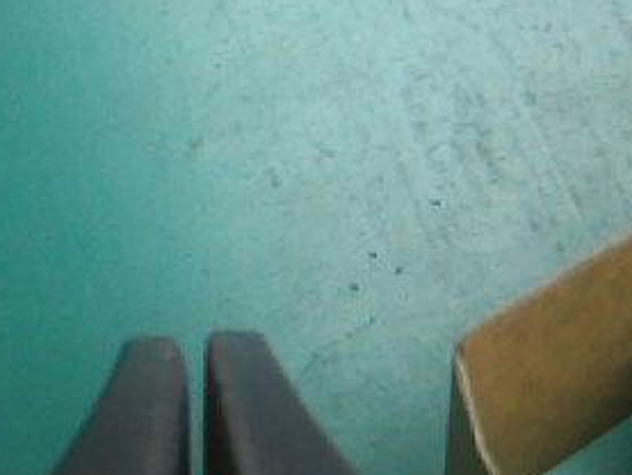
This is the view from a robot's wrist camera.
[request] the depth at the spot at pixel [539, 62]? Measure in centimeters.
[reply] It's roughly 42.4 cm from the lens.
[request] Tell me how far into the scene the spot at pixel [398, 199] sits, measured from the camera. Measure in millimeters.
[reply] Estimated at 411 mm.
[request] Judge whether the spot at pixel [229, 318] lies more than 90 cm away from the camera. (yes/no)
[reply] No
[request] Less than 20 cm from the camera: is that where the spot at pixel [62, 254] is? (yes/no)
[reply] No
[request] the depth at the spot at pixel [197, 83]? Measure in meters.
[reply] About 0.418 m.
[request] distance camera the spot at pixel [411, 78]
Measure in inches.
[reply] About 16.6 in.
